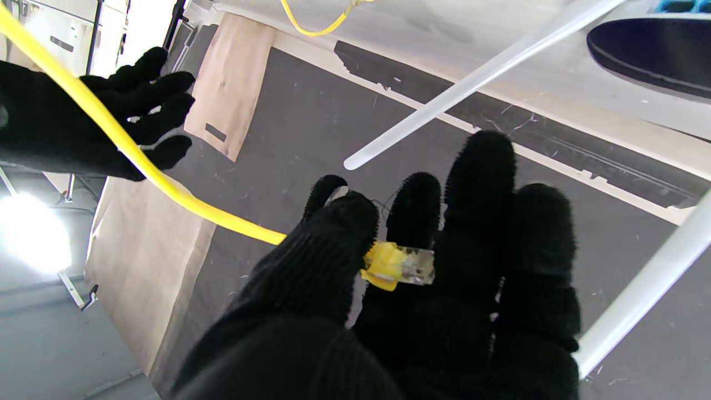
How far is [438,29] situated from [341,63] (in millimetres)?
310

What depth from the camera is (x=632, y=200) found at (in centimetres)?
38.5

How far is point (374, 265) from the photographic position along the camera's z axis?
4.49 inches

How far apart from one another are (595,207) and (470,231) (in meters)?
0.421

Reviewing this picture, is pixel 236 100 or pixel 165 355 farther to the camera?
pixel 165 355

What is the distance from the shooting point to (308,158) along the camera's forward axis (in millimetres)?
650

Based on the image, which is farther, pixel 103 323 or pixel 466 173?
pixel 103 323

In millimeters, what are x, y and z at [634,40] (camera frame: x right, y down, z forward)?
(170, -98, 180)

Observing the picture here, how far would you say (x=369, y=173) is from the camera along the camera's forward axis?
1.877ft

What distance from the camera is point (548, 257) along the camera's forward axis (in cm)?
8.6

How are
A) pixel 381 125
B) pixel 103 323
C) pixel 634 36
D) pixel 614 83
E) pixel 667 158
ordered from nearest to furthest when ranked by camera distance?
pixel 634 36 < pixel 614 83 < pixel 667 158 < pixel 381 125 < pixel 103 323

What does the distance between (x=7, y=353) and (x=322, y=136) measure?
283.2cm

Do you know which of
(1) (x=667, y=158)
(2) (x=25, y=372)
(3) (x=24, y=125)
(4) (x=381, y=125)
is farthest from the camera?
(2) (x=25, y=372)

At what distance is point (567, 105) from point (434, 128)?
0.607 ft

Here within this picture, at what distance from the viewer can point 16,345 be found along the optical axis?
200.7 centimetres

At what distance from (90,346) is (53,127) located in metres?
2.816

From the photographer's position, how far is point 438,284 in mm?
100

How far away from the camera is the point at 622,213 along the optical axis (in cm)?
39.0

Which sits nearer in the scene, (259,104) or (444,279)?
(444,279)

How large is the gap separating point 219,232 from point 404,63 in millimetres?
609

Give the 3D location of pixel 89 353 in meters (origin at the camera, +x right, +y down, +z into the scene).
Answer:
(-1.899, 1.082, 2.137)

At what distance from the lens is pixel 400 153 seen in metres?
0.541

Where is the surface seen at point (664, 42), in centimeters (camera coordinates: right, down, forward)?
(17.7, -9.1, 16.9)
